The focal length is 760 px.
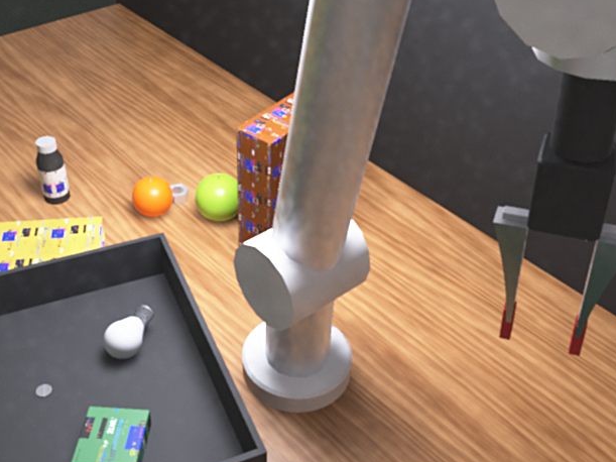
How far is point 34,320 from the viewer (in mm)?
1057

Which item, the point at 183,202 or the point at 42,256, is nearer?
the point at 42,256

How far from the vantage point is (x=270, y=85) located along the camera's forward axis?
1.538 metres

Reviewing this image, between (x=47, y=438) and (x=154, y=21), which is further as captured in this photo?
(x=154, y=21)

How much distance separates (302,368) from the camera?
0.951 m

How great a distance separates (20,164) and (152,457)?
67.4cm

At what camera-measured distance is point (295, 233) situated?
80.0 cm

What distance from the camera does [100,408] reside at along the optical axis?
0.915m

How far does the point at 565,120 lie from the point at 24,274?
77.9cm

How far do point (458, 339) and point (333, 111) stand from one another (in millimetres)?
505

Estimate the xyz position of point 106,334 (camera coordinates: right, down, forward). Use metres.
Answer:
(-0.263, 0.135, 0.989)

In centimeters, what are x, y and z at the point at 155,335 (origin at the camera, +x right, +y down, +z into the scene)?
(-20.9, 14.4, 104.5)

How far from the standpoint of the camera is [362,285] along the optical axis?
1145 mm

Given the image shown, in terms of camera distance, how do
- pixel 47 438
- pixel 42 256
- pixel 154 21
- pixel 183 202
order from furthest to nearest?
1. pixel 154 21
2. pixel 183 202
3. pixel 42 256
4. pixel 47 438

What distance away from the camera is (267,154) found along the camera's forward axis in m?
1.033

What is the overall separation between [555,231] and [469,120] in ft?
2.140

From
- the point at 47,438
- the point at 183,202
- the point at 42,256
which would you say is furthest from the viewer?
the point at 183,202

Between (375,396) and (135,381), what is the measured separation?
311mm

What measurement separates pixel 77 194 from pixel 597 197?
96.5 cm

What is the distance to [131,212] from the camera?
1256 mm

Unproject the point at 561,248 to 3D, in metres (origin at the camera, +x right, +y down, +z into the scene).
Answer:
(0.380, 0.026, 1.144)

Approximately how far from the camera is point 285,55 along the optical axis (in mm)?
1461
